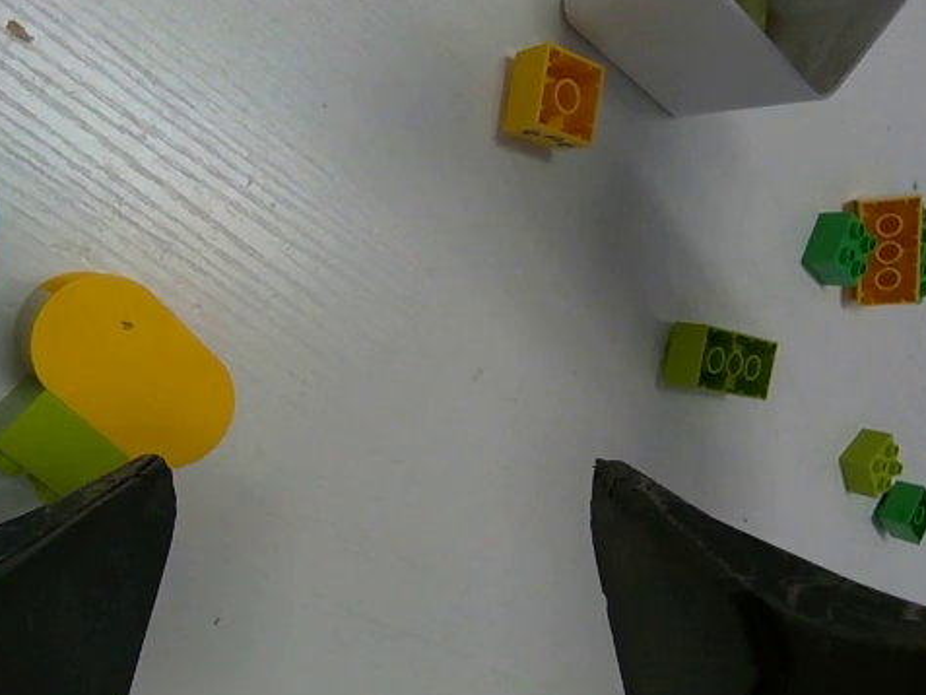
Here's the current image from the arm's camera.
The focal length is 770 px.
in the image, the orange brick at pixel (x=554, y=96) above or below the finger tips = above
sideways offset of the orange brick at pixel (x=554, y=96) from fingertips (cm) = right: 6
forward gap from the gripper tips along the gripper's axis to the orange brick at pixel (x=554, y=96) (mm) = 192
